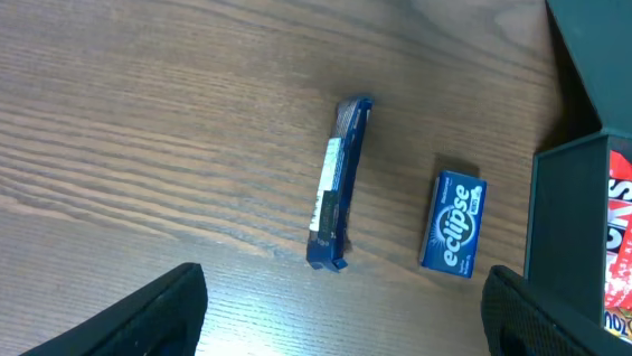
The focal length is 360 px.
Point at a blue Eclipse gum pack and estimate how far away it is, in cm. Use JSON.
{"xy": [449, 249], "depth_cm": 27.5}
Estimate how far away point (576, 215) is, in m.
0.256
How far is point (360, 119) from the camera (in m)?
0.291
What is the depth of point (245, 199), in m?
0.294
